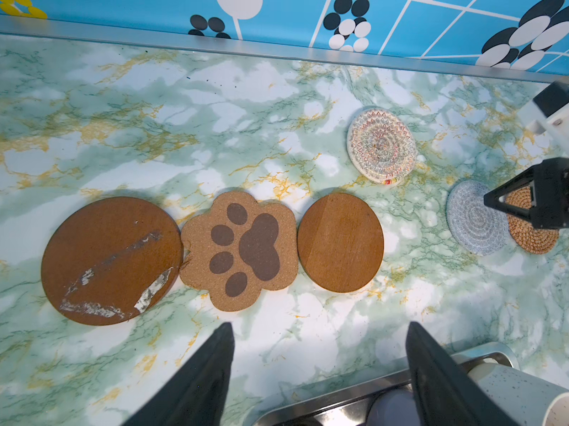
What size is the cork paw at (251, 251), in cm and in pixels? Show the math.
Real span ≈ 11.4 cm
Endpoints: (189, 251), (296, 251)
Span in the image = 296 − 189 = 107 px
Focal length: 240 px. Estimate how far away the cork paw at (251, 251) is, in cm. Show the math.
Depth = focal length × real span / span in the image = 240 × 11.4 / 107 = 25.6 cm
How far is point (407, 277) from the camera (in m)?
0.31
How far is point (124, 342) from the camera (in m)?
0.22
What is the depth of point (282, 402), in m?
0.25
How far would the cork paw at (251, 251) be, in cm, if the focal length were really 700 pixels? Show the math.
Depth = focal length × real span / span in the image = 700 × 11.4 / 107 = 74.6 cm
